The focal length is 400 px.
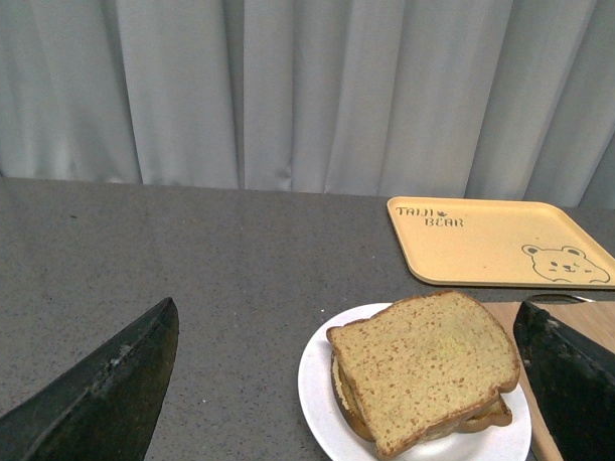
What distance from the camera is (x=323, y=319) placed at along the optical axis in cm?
45.9

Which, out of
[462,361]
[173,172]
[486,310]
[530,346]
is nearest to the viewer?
[530,346]

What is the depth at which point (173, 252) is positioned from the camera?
0.560 m

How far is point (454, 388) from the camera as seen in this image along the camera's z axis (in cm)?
31.6

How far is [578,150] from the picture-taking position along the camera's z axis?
70.1 centimetres

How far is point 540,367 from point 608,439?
19 mm

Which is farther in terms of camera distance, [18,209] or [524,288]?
[18,209]

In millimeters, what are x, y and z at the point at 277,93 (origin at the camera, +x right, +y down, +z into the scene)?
(-47, -215, 633)

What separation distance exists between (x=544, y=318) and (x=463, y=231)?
59.4cm

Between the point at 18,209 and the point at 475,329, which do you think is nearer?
the point at 475,329

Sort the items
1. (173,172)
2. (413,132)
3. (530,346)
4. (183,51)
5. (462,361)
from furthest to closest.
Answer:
(173,172)
(413,132)
(183,51)
(462,361)
(530,346)

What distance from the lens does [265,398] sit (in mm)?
366

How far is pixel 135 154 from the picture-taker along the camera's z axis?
71.8cm

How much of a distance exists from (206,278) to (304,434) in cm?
24.2

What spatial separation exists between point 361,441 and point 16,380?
0.320m

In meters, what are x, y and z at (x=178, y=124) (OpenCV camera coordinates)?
(-0.215, -0.177, 0.672)

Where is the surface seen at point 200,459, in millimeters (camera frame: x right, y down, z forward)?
(-85, 183, 315)

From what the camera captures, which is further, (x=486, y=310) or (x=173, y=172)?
(x=173, y=172)

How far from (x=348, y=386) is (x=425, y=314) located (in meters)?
0.094

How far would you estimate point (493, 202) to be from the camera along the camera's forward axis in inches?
28.35

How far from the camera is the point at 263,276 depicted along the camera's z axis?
0.522m

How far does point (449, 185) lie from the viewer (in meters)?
0.718

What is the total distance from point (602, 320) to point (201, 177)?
63.0cm
